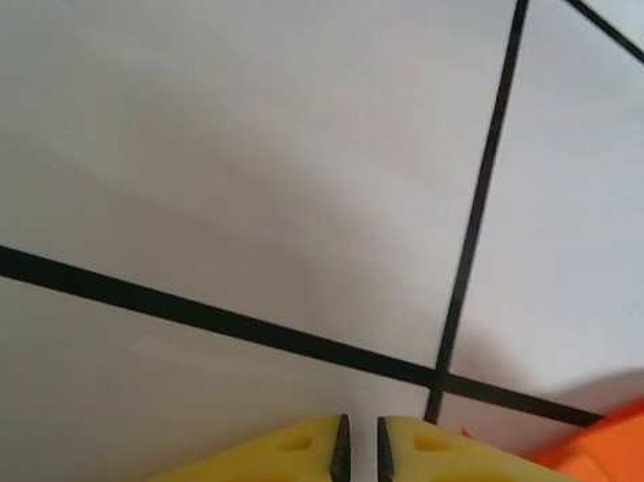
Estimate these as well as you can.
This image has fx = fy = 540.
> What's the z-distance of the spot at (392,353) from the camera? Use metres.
0.103 m
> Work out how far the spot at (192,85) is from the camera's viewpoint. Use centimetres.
8.9 cm
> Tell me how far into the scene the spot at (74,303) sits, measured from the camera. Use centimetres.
8.0 cm
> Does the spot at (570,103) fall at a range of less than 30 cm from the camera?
Yes
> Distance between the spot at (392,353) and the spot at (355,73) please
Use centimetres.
5.4 cm
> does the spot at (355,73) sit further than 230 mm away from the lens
No
